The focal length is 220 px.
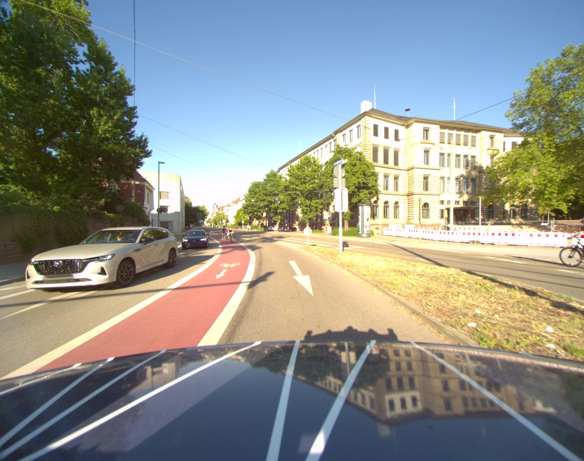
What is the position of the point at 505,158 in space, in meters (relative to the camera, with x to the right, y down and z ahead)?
(24.51, -8.27, 24.80)

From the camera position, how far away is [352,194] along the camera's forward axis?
1105 inches

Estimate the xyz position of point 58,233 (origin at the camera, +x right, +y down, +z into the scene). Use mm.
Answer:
(-12146, 161, 11995)

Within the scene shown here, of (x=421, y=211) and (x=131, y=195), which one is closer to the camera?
(x=131, y=195)

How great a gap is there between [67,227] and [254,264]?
1092cm

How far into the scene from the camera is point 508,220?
4360 cm

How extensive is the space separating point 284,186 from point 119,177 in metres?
25.2

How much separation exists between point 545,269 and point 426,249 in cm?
688

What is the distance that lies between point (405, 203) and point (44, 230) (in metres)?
42.7

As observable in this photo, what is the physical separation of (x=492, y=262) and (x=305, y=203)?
32.1 meters

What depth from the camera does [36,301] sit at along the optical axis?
568 cm

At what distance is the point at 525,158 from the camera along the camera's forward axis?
916 inches

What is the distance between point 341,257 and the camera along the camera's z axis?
1013 centimetres

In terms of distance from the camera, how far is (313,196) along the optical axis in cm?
4227

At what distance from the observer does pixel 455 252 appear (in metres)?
13.5

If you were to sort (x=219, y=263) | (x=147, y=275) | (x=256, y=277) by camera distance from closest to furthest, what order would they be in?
(x=256, y=277), (x=147, y=275), (x=219, y=263)

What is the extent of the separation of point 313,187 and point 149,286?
3353 cm

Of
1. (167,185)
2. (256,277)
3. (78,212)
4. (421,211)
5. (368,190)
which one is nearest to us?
(256,277)

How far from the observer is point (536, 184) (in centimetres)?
2288

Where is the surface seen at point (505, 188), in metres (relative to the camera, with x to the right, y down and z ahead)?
(27.47, -5.42, 27.87)

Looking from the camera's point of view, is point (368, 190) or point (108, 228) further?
point (368, 190)

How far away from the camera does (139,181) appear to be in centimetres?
3186

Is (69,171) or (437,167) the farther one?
(437,167)
